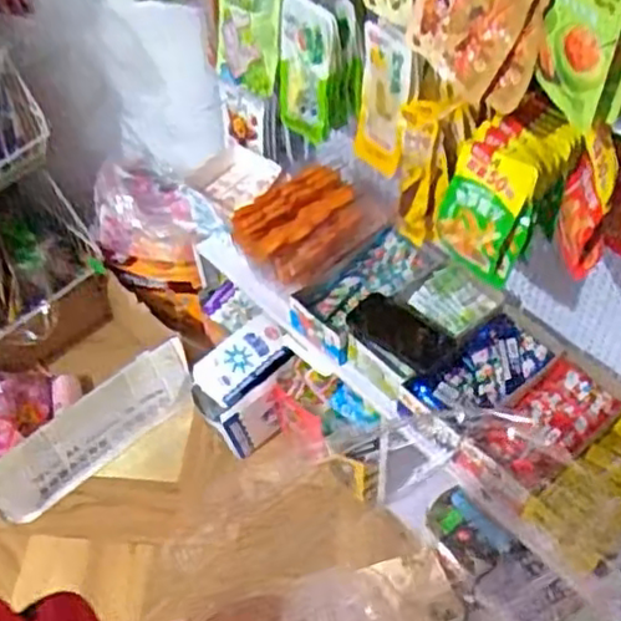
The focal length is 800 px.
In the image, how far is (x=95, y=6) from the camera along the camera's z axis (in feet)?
4.39

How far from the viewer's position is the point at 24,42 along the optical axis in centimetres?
118.0

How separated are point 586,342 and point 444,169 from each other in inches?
14.52

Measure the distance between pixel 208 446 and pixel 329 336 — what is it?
0.37m

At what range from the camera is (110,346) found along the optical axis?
1.58 m

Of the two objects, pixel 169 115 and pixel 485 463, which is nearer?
pixel 485 463

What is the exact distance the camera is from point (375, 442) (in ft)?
4.29

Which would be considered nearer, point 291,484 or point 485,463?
point 485,463

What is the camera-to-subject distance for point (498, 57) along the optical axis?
0.82 metres

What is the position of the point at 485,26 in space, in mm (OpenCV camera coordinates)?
(169, -265, 811)

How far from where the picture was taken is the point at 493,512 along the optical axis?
109.0 cm

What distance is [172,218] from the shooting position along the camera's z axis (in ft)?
5.05

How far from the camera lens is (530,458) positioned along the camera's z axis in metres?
1.07

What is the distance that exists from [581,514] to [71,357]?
1.01 meters

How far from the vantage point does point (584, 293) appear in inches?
44.48

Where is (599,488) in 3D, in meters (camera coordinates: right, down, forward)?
(0.387, 0.240, 1.041)

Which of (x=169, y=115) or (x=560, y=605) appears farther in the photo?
(x=169, y=115)

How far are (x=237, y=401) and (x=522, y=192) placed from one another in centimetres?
66.2

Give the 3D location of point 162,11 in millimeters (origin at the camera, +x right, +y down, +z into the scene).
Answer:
(-217, -430, 1260)

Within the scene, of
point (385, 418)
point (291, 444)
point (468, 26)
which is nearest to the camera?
point (468, 26)

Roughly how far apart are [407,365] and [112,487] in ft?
2.00

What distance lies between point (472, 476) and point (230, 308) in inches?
21.49

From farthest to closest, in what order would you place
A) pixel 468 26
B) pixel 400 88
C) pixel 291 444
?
1. pixel 291 444
2. pixel 400 88
3. pixel 468 26
